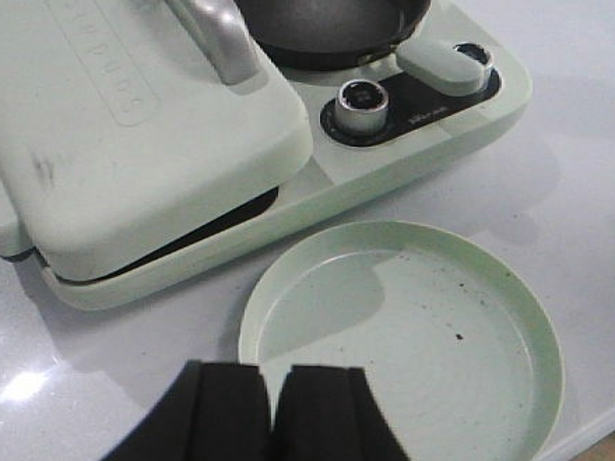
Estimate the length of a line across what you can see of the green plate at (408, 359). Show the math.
Physical size ≈ 18.4 cm
Edges: (270, 267), (552, 428)
Size in the image = √((552 − 270)² + (428 − 267)²) = 325 px
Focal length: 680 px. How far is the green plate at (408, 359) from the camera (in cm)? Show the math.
Depth = focal length × physical size ÷ size in the image = 680 × 18.4 ÷ 325 = 38.5 cm
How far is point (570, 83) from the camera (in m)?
0.560
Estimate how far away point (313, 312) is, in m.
0.427
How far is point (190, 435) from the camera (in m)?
0.092
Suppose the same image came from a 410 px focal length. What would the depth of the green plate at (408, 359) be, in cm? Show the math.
Depth = focal length × physical size ÷ size in the image = 410 × 18.4 ÷ 325 = 23.2 cm
